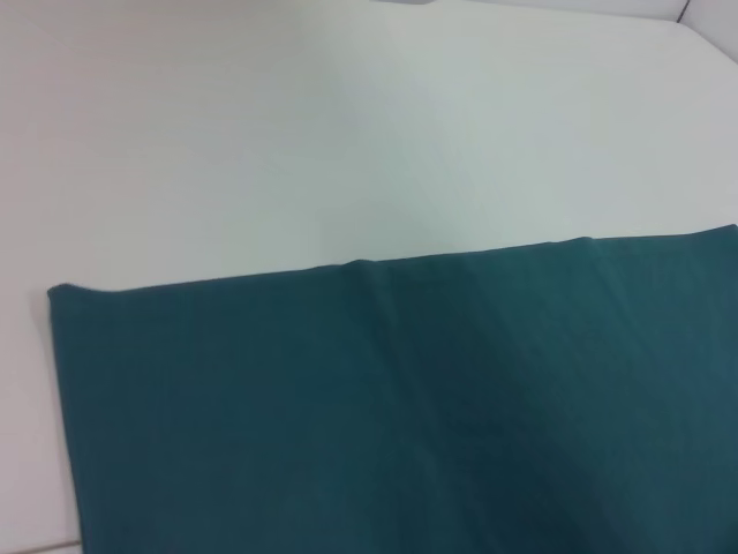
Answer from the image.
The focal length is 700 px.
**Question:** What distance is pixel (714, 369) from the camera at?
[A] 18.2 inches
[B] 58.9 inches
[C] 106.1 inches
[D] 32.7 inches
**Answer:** A

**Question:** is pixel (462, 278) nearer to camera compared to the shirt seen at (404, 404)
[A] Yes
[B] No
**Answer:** B

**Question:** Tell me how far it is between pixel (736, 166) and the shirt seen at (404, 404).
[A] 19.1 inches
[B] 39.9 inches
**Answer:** A

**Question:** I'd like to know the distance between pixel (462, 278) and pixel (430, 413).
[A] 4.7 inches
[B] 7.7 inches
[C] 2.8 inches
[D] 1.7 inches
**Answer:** A

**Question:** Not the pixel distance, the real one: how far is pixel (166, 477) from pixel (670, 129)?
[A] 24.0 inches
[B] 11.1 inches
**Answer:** A

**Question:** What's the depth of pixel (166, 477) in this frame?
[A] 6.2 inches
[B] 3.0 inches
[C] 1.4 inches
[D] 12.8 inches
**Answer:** D

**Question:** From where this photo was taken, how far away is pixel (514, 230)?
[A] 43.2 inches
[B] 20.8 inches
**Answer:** B

